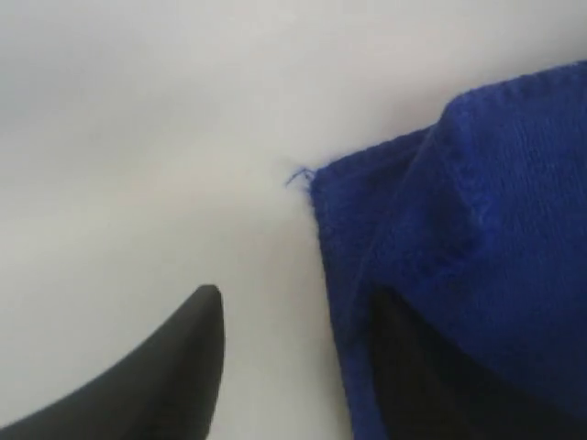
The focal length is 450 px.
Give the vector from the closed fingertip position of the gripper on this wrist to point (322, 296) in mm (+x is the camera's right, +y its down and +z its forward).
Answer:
(8, -2, 29)

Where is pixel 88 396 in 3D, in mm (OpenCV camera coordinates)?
(-31, 29, 69)

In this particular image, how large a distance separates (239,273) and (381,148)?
6.8 centimetres

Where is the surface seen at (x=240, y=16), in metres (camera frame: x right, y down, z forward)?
(-0.021, -0.076, 0.186)

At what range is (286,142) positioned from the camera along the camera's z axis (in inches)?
6.60

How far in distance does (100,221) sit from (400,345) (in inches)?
5.92

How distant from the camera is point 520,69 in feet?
0.450

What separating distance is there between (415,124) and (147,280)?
11.9 cm

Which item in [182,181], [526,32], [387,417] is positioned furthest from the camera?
[182,181]

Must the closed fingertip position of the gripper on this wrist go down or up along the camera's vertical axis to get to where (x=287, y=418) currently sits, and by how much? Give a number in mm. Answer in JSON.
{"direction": "down", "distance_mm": 38}

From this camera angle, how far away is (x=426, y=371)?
0.078 metres

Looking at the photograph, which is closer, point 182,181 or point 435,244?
point 435,244

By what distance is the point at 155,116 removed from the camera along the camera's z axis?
19.4cm

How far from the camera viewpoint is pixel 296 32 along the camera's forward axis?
0.571 ft

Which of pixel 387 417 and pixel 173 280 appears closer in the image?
pixel 387 417

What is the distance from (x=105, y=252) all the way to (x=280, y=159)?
8.7cm

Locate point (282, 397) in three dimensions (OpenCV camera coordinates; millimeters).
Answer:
(-3, 65, 152)

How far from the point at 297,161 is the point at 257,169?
0.017 meters

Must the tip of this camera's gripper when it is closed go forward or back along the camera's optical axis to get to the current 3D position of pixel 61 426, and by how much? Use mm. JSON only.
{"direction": "back", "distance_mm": 60}

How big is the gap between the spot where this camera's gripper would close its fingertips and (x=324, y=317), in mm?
29

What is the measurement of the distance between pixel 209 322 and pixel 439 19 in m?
0.121

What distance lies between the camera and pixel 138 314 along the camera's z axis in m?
0.181

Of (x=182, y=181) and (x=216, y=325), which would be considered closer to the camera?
(x=216, y=325)

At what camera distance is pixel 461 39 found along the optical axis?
0.479ft

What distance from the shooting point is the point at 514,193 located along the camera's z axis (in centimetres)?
11.4

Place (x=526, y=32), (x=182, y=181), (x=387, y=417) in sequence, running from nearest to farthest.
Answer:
(x=387, y=417) → (x=526, y=32) → (x=182, y=181)

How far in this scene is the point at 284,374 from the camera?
0.152 metres
